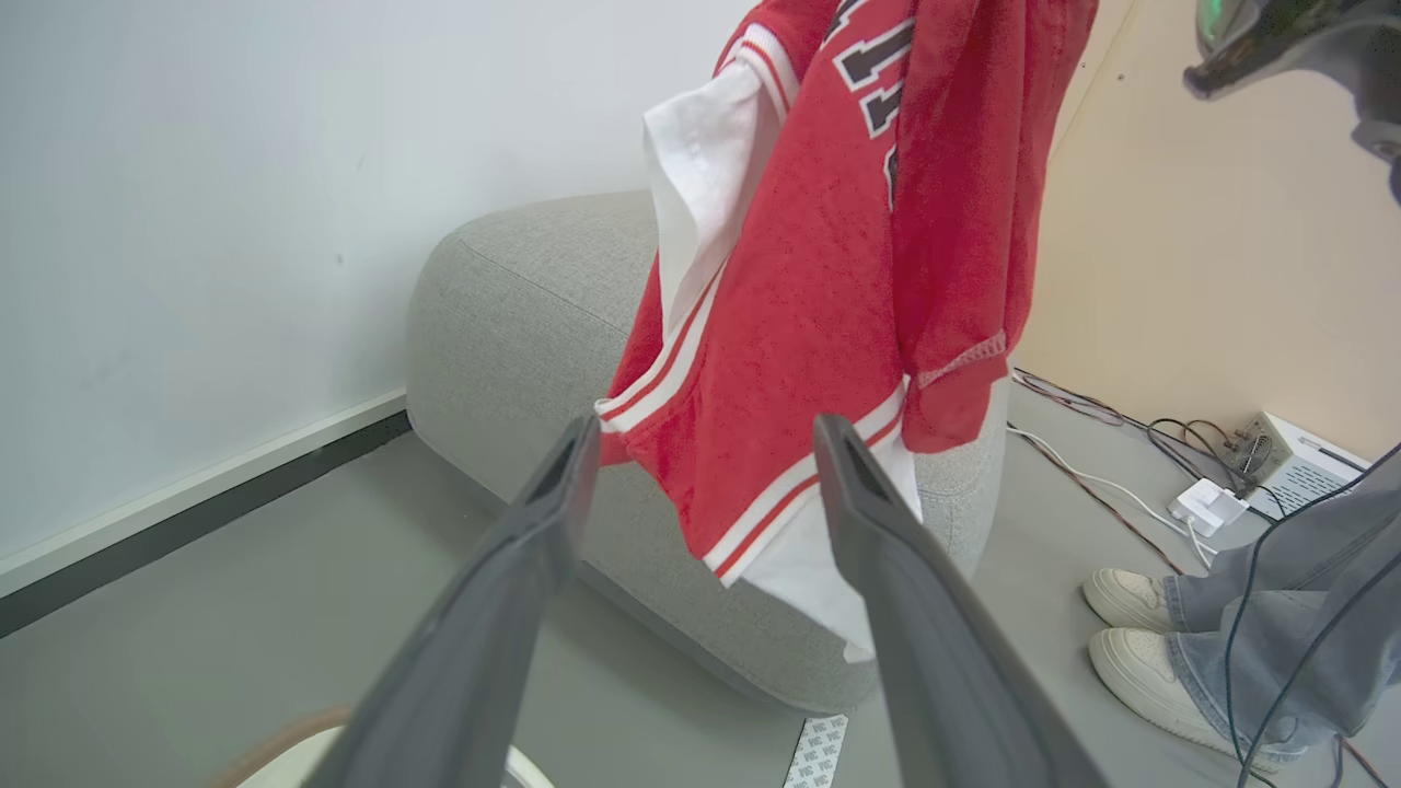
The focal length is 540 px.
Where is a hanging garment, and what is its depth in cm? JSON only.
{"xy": [833, 328], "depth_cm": 18.6}
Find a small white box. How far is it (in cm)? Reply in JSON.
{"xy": [1290, 459], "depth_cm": 100.5}
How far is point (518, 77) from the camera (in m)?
0.585
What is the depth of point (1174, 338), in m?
1.188
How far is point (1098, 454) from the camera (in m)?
1.114
